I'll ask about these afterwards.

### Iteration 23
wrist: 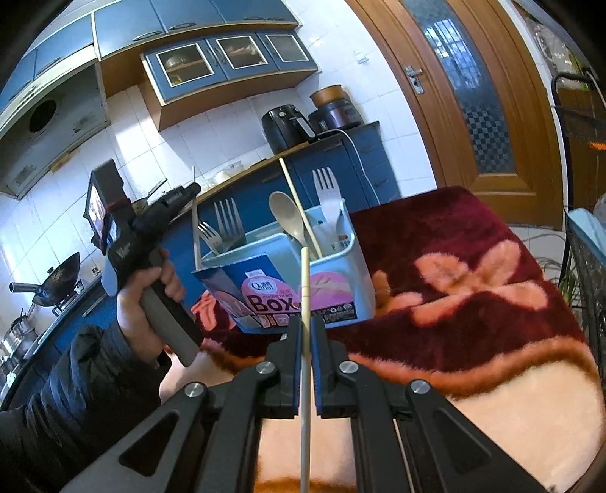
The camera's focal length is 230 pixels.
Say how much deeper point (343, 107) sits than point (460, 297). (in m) Approximately 0.990 metres
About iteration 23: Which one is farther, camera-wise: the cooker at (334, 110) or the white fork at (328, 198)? The cooker
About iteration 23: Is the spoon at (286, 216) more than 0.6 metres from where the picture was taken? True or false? False

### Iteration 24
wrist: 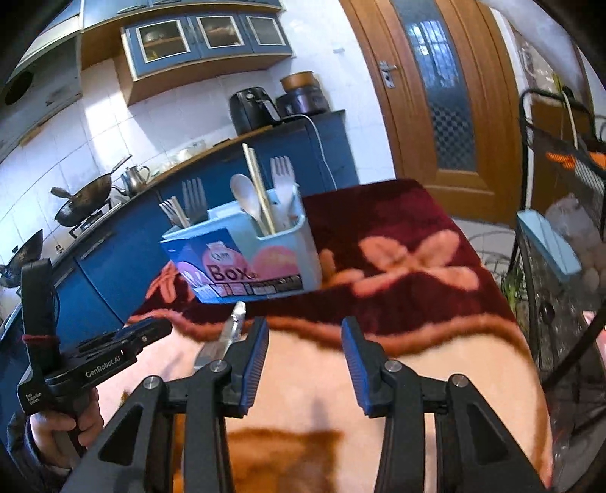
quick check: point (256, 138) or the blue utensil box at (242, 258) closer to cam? The blue utensil box at (242, 258)
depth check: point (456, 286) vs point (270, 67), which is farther Point (270, 67)
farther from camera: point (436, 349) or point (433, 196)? Point (433, 196)
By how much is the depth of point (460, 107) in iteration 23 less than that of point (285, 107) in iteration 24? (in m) 0.404 metres

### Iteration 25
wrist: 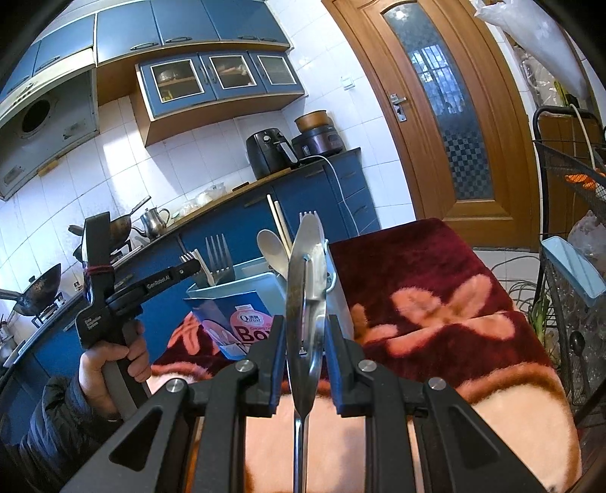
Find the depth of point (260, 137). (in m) Approximately 1.151 metres
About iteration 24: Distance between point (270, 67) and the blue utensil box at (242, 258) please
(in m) Approximately 1.849 metres

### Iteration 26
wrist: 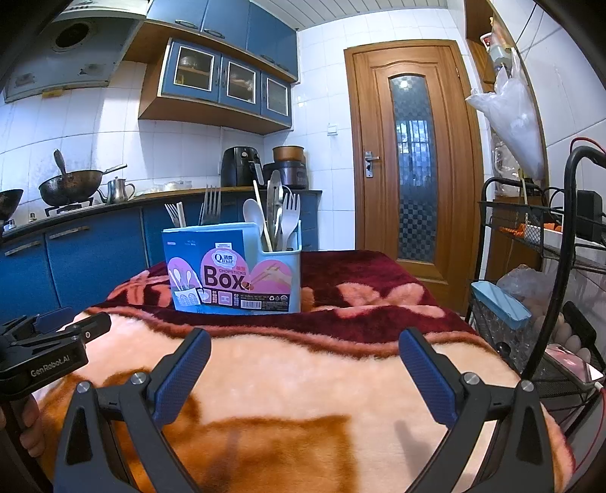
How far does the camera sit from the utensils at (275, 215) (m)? Approximately 0.322 metres
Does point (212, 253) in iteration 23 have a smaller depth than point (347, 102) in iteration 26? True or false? True
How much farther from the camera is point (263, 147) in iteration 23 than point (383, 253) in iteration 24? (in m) 1.084 metres
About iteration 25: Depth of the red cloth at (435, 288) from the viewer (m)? Approximately 0.267 metres
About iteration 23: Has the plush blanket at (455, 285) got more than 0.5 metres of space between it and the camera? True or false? False
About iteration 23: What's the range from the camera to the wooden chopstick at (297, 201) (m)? Approximately 0.257 metres
